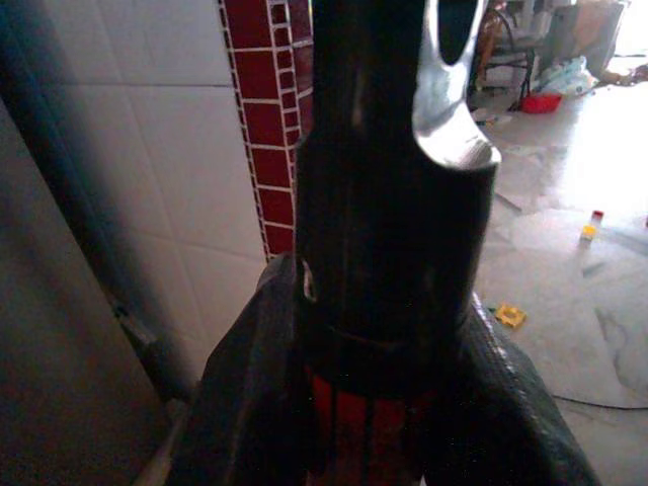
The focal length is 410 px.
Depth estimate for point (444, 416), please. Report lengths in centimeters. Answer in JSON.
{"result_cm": 6}
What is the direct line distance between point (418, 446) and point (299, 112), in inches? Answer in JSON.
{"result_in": 16}
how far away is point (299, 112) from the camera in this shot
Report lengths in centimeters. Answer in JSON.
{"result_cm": 43}
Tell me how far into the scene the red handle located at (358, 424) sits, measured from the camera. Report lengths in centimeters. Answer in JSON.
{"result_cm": 6}
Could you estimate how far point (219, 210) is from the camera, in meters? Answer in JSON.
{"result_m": 0.55}
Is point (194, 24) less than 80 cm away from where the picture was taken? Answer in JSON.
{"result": true}
